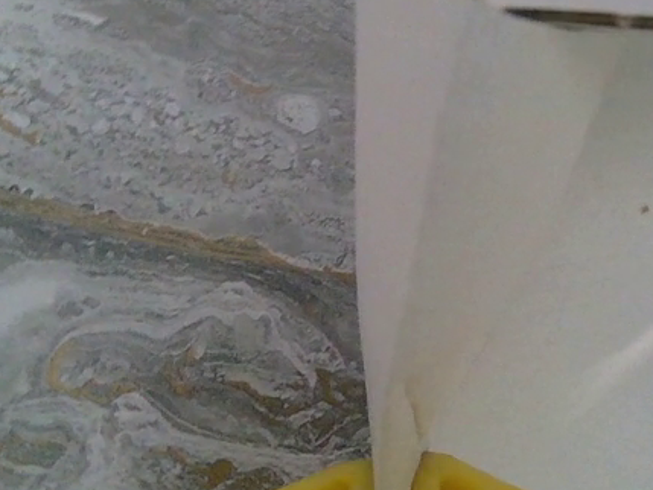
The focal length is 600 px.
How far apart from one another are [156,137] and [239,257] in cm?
3.4

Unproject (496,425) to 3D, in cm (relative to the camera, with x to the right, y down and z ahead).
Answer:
(3.9, 4.1, 13.1)

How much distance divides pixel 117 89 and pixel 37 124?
1.9cm

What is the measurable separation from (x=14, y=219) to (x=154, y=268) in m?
0.030

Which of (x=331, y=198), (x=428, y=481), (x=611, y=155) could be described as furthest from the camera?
(x=331, y=198)

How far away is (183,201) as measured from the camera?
13.8 centimetres

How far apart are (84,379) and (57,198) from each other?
3.9cm

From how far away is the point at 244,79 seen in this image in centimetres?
14.8

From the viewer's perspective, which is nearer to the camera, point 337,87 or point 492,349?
point 492,349

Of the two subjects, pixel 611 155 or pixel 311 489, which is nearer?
pixel 311 489

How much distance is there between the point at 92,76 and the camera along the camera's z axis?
0.466ft

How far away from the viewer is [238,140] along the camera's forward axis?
144mm

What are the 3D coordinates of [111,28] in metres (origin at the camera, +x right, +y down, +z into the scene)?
(-0.050, -0.051, 0.146)

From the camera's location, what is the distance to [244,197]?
140 millimetres

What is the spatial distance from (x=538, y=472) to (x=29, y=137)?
13.6 cm

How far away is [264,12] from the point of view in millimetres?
154

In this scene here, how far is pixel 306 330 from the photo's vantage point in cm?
13.5

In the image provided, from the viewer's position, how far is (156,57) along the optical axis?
0.146 metres

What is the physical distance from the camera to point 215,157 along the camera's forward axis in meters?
0.142

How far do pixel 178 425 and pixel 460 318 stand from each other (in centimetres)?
6.4

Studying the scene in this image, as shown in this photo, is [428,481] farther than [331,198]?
No

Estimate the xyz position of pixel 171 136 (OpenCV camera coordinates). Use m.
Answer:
(-0.035, -0.025, 0.141)

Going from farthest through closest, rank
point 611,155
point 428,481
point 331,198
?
point 331,198
point 611,155
point 428,481
